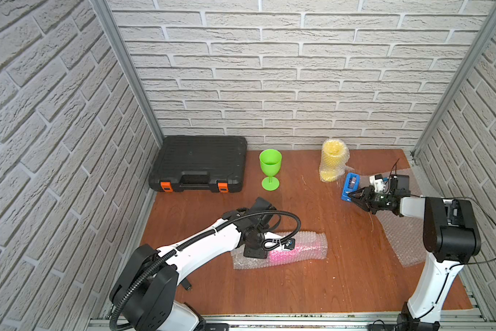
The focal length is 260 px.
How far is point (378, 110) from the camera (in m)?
1.101
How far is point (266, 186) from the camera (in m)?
1.103
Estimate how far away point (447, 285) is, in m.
0.597
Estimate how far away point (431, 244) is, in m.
0.570
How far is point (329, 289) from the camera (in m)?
0.847
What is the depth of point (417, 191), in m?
1.089
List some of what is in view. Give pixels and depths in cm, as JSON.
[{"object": "pink plastic wine glass", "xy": [300, 251], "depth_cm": 82.8}, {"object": "yellow plastic wine glass", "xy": [333, 150], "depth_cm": 105.3}, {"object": "black plastic tool case", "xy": [187, 162], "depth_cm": 110.5}, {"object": "green plastic wine glass", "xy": [270, 160], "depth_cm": 103.3}]
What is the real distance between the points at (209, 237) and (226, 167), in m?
0.570
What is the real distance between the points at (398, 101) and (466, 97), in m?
0.224
